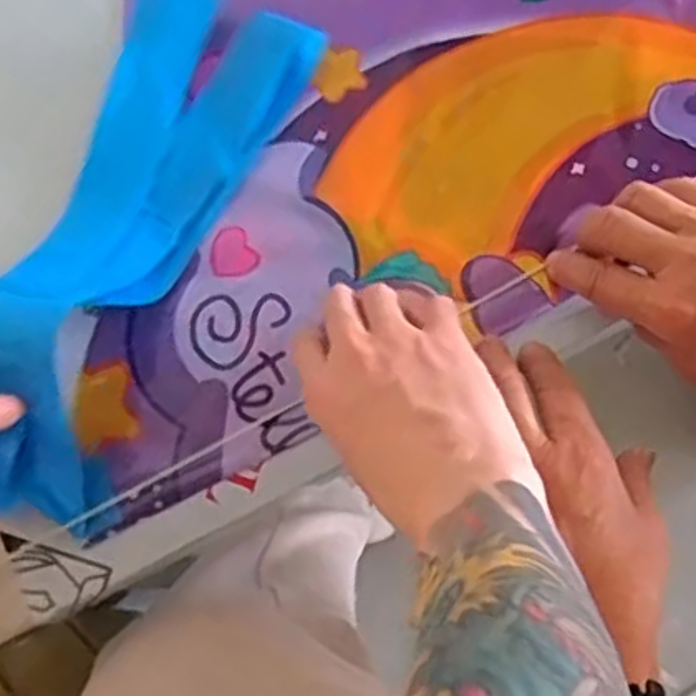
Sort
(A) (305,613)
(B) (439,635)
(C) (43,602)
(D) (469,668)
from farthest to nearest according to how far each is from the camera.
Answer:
(A) (305,613)
(C) (43,602)
(B) (439,635)
(D) (469,668)

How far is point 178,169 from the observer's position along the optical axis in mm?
529

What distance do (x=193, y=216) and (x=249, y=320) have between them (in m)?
0.067

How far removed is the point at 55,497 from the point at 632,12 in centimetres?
41.4

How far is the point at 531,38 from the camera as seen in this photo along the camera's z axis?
527 millimetres

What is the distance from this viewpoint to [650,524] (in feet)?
1.354

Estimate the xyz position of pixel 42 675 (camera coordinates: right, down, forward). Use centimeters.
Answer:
(-17.4, 18.8, 56.7)

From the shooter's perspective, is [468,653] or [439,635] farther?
[439,635]

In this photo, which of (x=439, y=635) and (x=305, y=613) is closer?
(x=439, y=635)

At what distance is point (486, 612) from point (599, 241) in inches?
9.62

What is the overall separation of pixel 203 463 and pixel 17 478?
0.286 ft

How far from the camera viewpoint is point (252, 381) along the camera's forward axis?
0.503 meters

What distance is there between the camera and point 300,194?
521mm

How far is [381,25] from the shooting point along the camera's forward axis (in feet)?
1.793

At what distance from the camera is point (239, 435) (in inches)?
19.50

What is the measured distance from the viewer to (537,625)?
23.9cm

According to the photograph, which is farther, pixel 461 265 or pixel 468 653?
pixel 461 265

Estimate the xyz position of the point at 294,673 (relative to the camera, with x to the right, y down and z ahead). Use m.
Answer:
(-0.025, 0.159, 0.465)

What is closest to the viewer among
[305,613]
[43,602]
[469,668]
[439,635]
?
[469,668]

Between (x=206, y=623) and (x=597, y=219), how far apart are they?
0.942ft

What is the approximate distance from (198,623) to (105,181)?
0.242 metres

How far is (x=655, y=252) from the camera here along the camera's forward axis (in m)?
0.429

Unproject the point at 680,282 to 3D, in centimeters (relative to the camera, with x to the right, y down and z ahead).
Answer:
(15.3, -3.0, 41.4)
